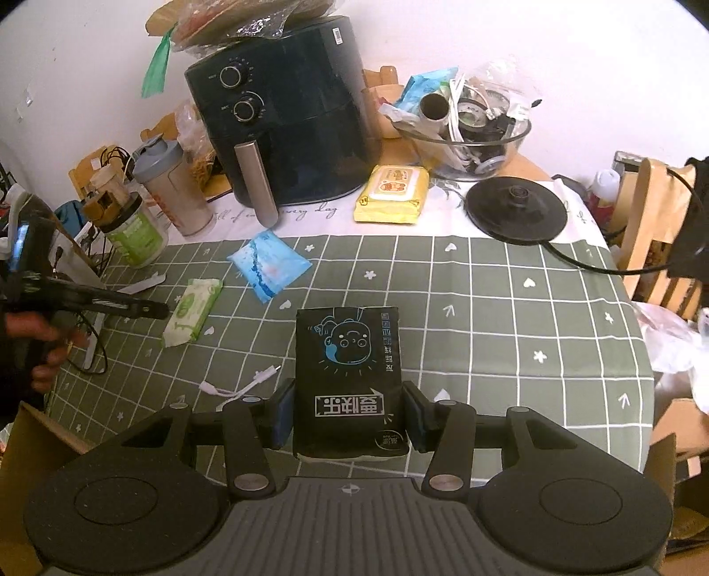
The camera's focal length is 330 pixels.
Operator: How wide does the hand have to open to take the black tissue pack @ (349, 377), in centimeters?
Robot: 4.3 cm
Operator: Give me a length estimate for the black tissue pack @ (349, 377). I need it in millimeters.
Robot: 64 mm
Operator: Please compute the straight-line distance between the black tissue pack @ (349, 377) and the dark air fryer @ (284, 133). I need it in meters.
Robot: 0.396 m
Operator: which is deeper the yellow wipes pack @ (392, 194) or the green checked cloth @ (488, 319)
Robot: The yellow wipes pack
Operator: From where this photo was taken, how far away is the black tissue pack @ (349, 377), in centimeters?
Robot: 13.2 cm
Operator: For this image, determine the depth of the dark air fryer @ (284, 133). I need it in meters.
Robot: 0.409 m
